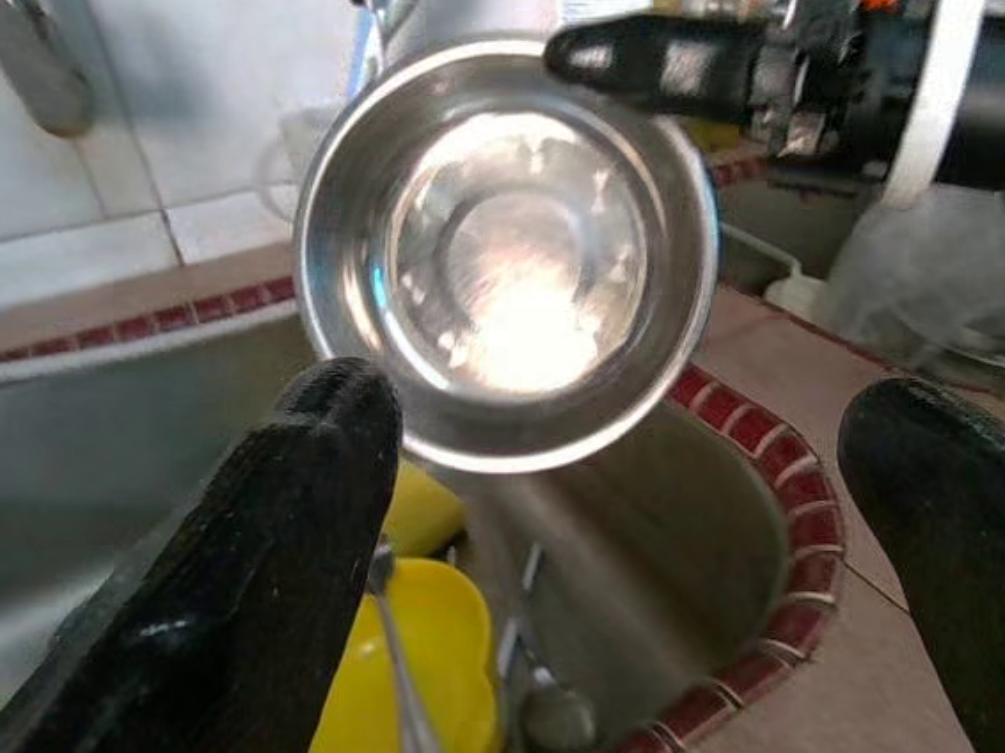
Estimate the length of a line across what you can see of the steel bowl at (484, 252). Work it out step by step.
True span ≈ 14.4 cm
Opposite edges: (319, 151), (678, 372)
Span in pixels = √((678 - 319)² + (372 - 151)²) = 422 px
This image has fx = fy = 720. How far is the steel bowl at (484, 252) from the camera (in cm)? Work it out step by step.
Depth = focal length × true span / span in pixels = 720 × 14.4 / 422 = 24.6 cm
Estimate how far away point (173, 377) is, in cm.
38.7
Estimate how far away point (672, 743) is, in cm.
17.3
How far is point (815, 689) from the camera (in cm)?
18.2
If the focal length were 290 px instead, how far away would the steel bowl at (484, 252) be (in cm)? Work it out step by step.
Depth = focal length × true span / span in pixels = 290 × 14.4 / 422 = 9.9 cm
